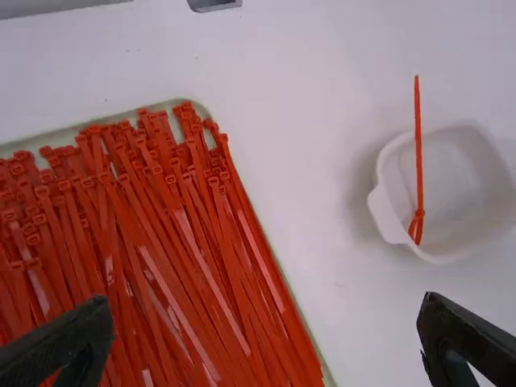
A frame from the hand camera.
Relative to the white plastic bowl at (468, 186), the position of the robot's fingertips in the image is lower.
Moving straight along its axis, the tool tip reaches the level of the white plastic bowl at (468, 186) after 29.9 centimeters.
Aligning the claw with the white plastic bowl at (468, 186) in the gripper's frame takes 26.3 centimeters to the right and 9.4 centimeters down.
